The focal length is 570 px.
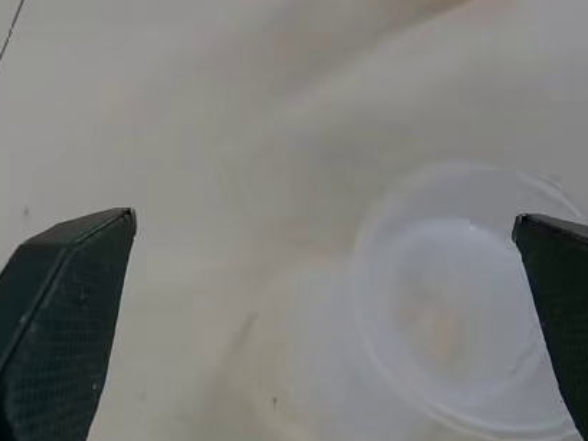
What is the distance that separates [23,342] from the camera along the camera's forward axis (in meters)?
0.061

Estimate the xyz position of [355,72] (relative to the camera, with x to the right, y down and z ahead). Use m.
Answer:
(0.033, -0.081, 0.309)

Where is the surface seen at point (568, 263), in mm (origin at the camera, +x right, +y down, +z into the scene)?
(42, 7, 88)

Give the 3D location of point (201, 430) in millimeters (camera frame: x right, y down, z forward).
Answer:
(-39, 88, 239)

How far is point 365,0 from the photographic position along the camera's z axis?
32.6cm

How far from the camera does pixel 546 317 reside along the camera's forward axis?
0.095 m

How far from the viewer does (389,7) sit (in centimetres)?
32.6

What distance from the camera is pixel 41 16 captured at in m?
0.301

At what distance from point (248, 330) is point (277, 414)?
3.8cm

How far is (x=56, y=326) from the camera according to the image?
0.068 metres

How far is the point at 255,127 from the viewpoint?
0.950 ft

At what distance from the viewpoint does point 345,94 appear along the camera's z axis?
30.2cm

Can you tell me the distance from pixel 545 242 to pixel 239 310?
0.178 metres

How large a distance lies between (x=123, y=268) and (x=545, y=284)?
71 mm

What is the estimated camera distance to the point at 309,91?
30.1cm

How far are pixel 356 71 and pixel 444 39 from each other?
5.8cm

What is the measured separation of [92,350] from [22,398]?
20mm
